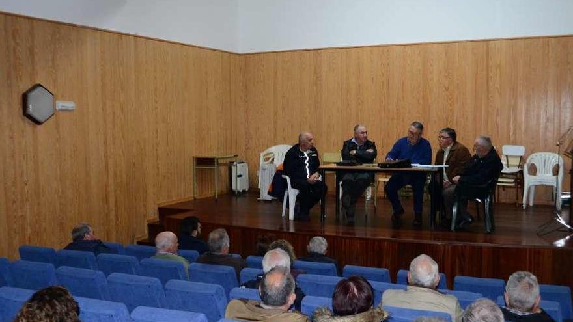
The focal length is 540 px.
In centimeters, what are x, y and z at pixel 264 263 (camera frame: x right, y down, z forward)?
(-14, 65, 341)

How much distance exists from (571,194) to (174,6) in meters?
6.16

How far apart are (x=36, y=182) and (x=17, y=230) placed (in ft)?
1.92

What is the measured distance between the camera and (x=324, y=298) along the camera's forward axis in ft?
9.49

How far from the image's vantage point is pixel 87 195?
701 cm

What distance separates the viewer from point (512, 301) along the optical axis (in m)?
2.86

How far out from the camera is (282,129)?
1010cm

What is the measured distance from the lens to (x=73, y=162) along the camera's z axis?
22.3 ft

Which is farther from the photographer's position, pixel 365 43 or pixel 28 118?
pixel 365 43

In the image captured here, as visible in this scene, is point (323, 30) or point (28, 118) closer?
point (28, 118)

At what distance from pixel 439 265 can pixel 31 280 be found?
382 centimetres

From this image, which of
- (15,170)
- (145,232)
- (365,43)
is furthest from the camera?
(365,43)

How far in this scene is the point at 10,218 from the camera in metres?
5.99

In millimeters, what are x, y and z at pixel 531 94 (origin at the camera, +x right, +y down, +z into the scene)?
(3812, -1035, 8469)

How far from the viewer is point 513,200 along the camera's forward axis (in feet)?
28.4

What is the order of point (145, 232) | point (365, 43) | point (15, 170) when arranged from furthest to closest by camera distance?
point (365, 43) → point (145, 232) → point (15, 170)

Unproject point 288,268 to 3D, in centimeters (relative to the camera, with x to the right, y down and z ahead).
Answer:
(1, 57, 288)

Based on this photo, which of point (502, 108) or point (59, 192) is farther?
point (502, 108)

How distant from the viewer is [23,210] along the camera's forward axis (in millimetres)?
6133

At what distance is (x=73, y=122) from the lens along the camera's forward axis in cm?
679

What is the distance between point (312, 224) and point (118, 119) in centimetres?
308

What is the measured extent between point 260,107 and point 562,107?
5.12 metres

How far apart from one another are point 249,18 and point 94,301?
834 centimetres
